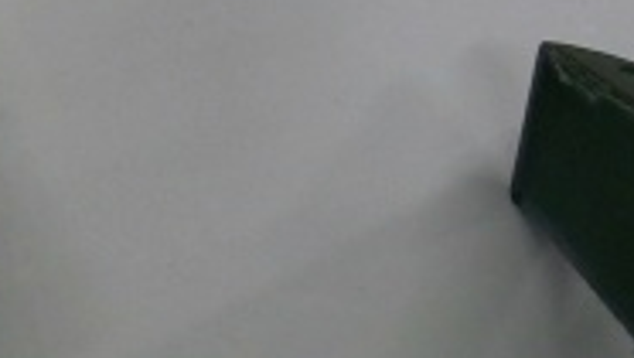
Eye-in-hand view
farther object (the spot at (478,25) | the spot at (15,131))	spot at (478,25)
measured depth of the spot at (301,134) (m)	0.11
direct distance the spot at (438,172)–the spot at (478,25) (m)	0.03
